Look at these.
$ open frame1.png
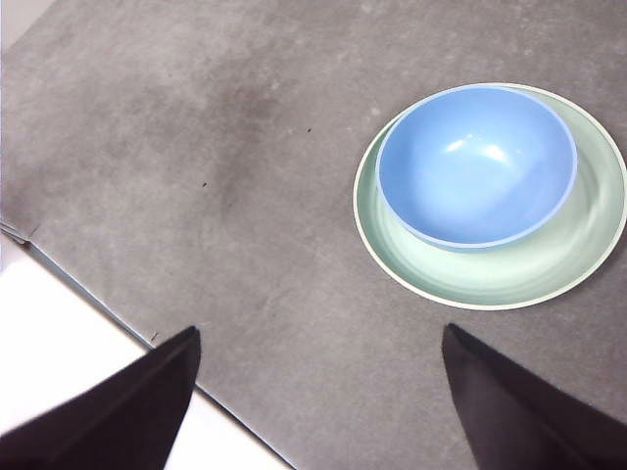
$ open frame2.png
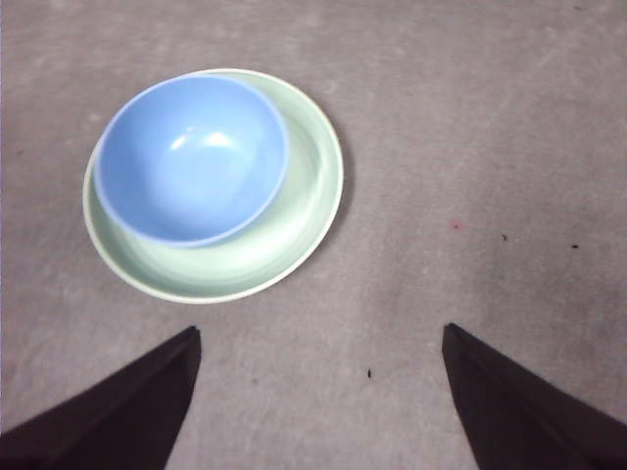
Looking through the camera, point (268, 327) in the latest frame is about 13 inches away.
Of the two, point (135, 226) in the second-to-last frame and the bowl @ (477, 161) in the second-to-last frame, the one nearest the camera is the bowl @ (477, 161) in the second-to-last frame.
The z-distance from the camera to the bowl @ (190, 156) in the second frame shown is 15 inches.
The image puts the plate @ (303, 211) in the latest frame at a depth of 14 inches.
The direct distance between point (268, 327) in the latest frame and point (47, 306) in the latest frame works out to 7 inches.
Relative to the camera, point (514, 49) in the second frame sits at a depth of 16 inches.
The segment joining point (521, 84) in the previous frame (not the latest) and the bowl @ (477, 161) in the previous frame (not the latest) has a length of 4 inches.
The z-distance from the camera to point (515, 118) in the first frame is 14 inches.
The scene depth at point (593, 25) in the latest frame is 16 inches.
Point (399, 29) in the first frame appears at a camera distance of 19 inches.
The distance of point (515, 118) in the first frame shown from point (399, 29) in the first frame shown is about 7 inches.
